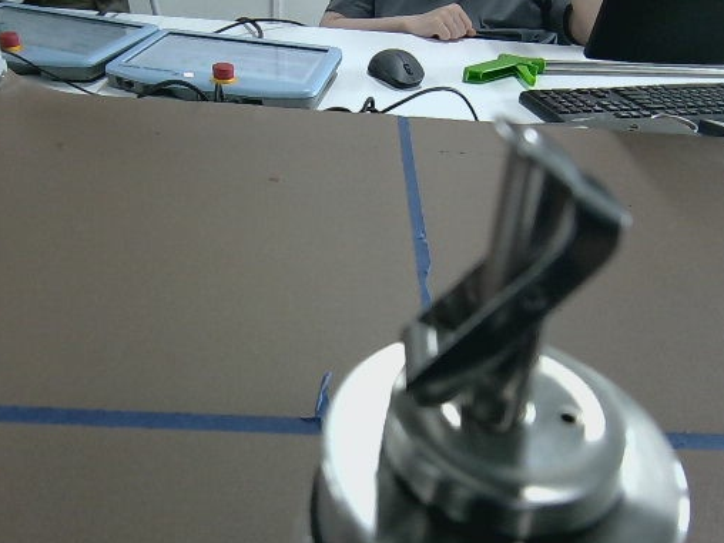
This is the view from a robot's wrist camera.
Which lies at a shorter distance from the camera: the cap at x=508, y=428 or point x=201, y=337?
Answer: the cap at x=508, y=428
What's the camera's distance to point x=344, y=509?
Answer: 86 mm
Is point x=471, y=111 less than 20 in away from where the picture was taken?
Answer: no
